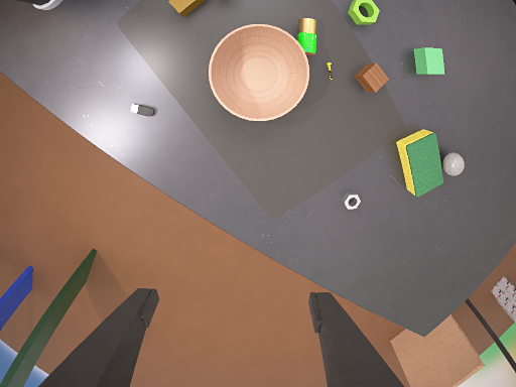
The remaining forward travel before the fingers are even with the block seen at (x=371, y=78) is 288 millimetres.
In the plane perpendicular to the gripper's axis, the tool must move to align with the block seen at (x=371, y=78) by 170 millimetres right and 97 millimetres up.
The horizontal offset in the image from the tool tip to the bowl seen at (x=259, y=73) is 13 millimetres right.
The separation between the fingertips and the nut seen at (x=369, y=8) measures 413 millimetres.
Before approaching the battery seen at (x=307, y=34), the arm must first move 78 millimetres right and 150 millimetres up.
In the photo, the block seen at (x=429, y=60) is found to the right of the gripper.
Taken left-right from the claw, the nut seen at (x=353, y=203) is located 173 millimetres right.
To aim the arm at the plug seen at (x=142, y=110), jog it 161 millimetres left and 50 millimetres up.
